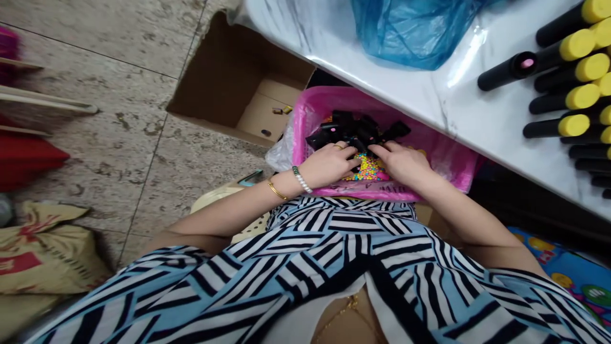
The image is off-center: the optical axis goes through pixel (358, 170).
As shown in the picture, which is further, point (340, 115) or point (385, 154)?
point (340, 115)

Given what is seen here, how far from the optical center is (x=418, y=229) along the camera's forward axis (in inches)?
8.54

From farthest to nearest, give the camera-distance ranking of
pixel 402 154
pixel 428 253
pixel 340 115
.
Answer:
pixel 340 115
pixel 402 154
pixel 428 253

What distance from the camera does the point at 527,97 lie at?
0.21 metres

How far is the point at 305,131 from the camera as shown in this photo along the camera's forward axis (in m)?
0.29

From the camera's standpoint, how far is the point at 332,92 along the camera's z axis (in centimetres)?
27.1

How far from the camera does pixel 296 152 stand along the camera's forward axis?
28.7 cm

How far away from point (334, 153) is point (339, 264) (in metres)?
0.21

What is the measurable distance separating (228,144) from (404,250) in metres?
1.02

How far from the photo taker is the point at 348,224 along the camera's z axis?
8.02 inches

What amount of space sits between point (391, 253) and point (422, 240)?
0.05m

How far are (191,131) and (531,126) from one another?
1.24 metres

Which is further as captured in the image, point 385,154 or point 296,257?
point 385,154

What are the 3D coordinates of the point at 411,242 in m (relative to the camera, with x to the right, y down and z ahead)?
(0.065, 0.116, 0.188)

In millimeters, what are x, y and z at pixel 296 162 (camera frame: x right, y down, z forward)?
(-117, -20, 290)

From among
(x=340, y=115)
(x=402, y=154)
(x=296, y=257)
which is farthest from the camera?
(x=340, y=115)

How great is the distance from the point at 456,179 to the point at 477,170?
0.52m

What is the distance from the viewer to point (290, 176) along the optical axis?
250mm

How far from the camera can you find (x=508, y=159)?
8.92 inches

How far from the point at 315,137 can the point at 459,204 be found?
0.994 feet

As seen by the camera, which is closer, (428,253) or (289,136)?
(428,253)

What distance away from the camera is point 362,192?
0.30 meters

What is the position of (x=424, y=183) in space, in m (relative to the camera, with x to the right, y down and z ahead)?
(0.114, 0.030, 0.265)
